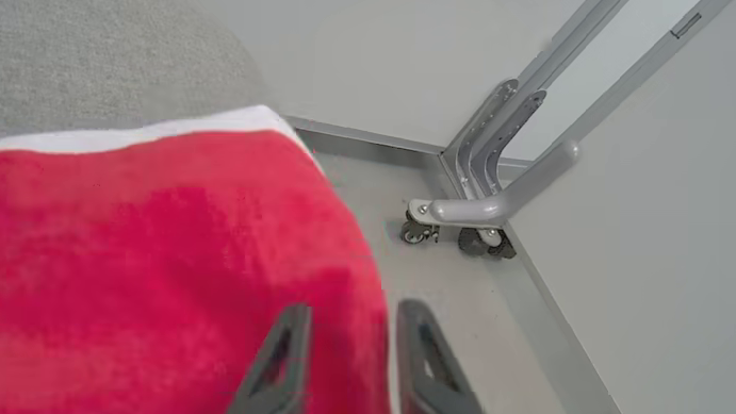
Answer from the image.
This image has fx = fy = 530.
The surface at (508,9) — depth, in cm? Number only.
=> 69.4
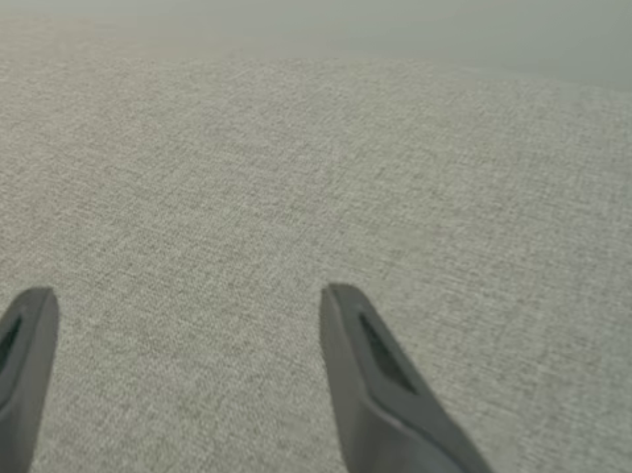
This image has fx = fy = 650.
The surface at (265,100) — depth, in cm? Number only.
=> 28.6
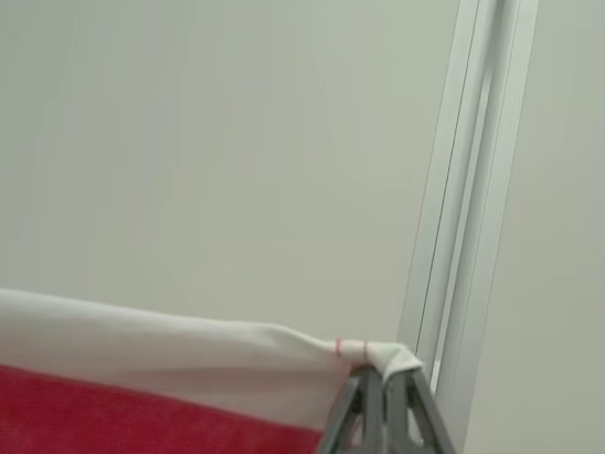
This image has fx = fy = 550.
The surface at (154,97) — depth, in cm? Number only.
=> 60.6
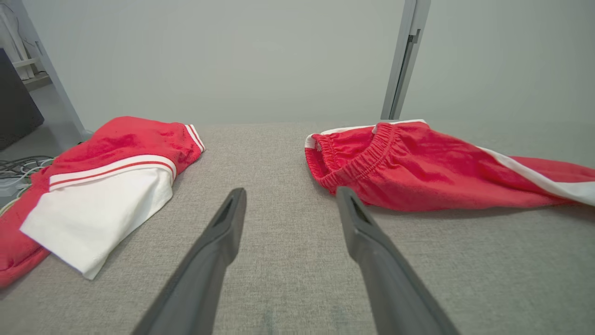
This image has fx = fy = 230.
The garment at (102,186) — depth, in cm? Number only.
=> 22.3
